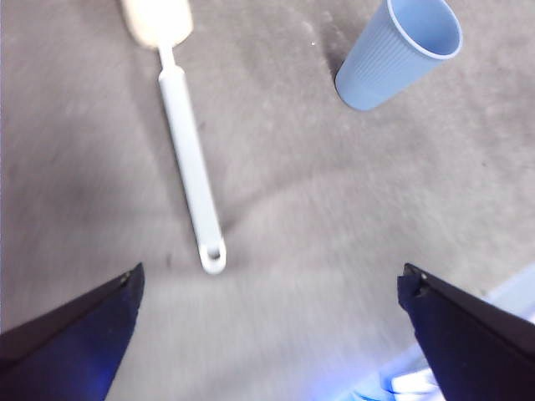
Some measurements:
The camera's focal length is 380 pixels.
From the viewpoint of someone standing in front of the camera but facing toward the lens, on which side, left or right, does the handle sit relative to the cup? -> right
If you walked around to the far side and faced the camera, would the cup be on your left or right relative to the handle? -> left
